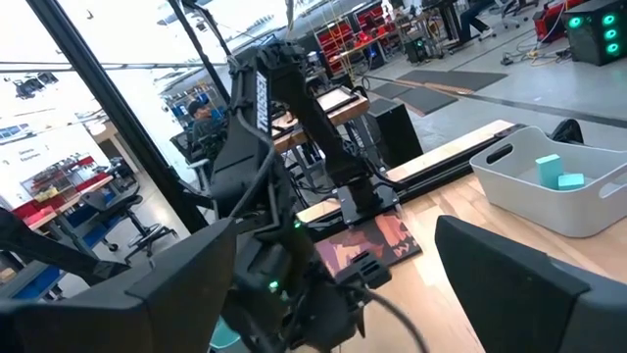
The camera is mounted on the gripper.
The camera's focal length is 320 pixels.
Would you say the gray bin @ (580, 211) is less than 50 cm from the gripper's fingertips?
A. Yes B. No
A
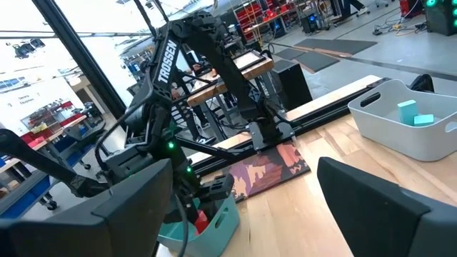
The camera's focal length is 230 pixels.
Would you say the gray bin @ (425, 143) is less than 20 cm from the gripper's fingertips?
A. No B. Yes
A
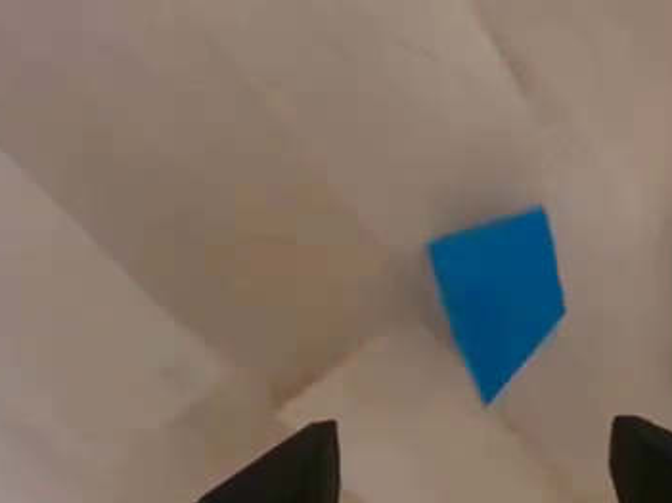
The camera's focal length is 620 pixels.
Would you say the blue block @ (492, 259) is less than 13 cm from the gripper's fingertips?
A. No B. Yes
B
